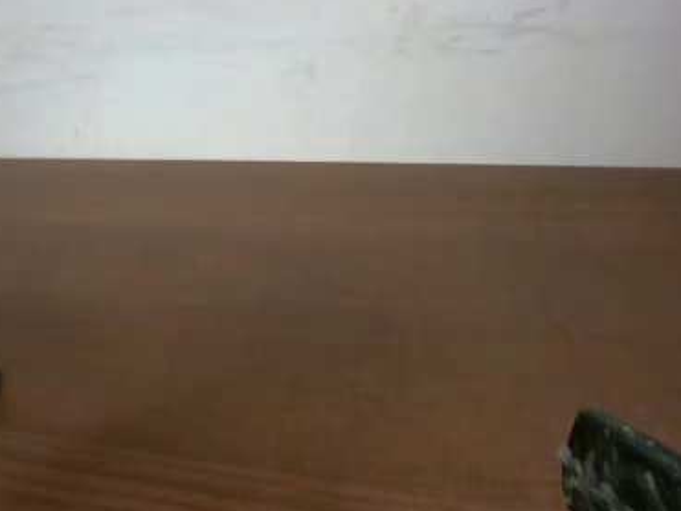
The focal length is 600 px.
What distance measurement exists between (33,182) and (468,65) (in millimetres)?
460

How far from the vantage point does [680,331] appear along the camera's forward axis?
1.329 feet

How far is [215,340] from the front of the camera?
0.389 m

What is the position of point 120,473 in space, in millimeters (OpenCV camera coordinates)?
(-113, 111, 298)

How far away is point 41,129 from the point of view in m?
0.638

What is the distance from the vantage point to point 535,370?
1.220 feet

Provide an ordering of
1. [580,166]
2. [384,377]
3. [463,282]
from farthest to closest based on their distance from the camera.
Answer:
[580,166]
[463,282]
[384,377]

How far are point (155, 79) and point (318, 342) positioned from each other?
1.204ft

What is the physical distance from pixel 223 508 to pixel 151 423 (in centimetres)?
7.1

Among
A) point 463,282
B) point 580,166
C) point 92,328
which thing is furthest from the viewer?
point 580,166

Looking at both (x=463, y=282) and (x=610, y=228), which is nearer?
(x=463, y=282)

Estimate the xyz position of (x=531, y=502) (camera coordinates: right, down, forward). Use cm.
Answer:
(8.8, 11.5, 29.4)

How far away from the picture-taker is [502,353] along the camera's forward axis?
1.260 feet

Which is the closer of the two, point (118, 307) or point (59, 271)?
point (118, 307)

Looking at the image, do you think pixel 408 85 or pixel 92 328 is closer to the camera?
pixel 92 328

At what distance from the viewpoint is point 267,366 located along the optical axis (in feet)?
1.211

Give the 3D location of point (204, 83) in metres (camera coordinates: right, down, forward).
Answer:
(-0.141, -0.178, 0.600)

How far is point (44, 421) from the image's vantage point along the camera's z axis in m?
0.326

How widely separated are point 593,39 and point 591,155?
0.115 m

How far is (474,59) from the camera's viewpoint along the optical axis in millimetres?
574

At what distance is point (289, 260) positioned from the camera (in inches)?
18.65

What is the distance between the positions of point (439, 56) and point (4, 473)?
491mm

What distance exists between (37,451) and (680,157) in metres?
0.615
